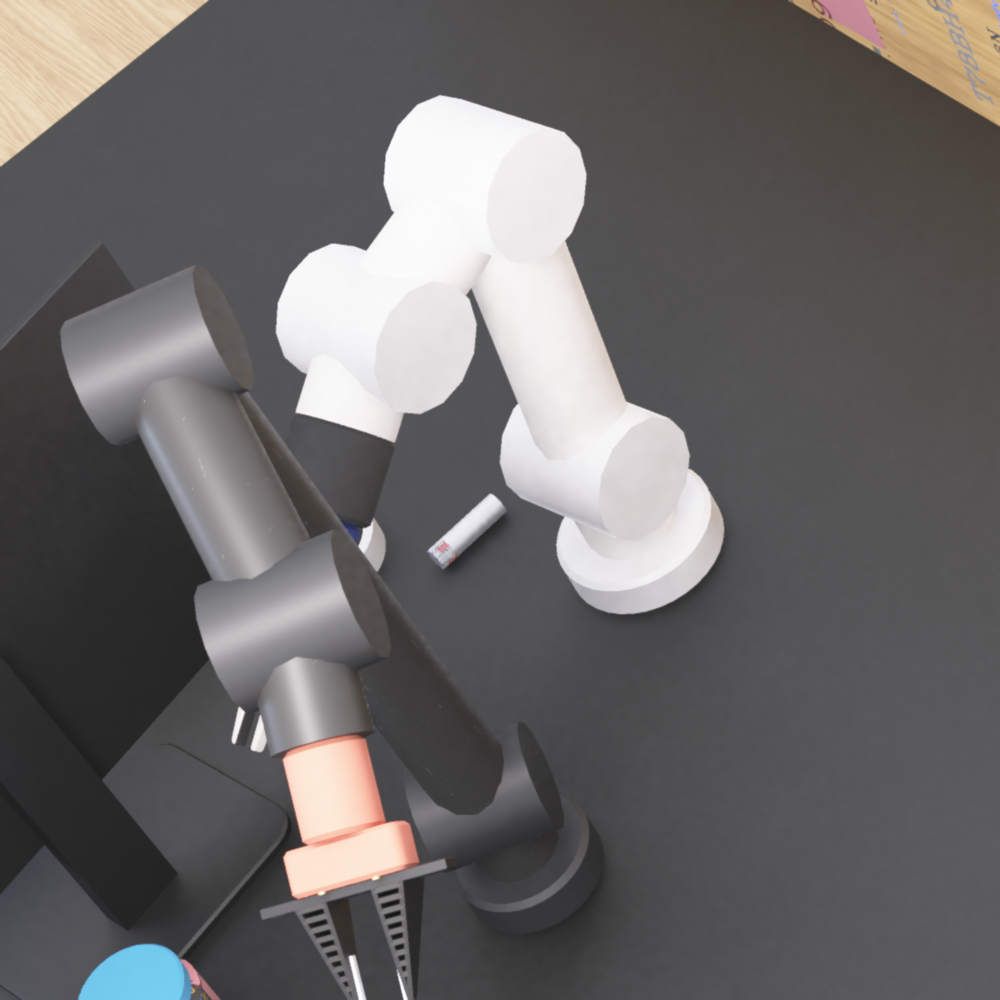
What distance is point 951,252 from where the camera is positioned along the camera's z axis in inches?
102.73

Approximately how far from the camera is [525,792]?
7.463 ft

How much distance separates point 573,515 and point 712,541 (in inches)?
4.47

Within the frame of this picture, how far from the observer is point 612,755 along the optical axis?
2.423 metres

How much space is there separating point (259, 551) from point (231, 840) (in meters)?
0.644

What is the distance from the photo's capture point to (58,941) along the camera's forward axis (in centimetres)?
250.7

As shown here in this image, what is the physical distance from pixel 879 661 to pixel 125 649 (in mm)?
526

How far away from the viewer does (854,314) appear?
2.608 metres

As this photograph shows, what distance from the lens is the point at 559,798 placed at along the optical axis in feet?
7.670

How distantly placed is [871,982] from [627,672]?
1.137 feet

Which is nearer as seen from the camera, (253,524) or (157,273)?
(253,524)

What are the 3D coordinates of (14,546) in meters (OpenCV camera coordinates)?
(-0.327, 0.031, 2.337)

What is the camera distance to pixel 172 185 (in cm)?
305.1

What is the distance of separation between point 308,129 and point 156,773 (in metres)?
0.696

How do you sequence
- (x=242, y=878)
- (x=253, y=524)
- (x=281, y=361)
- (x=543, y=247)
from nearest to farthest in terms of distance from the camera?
(x=253, y=524)
(x=543, y=247)
(x=242, y=878)
(x=281, y=361)

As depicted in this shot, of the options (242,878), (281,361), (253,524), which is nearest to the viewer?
(253,524)

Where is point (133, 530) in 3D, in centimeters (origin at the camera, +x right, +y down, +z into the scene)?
(-25.4, 2.1, 240.6)

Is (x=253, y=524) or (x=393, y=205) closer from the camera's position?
(x=253, y=524)

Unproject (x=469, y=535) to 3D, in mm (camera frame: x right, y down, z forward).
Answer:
(-23, 27, 2602)

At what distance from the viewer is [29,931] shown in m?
2.525

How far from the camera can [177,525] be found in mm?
2433

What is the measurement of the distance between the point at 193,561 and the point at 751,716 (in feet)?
1.340
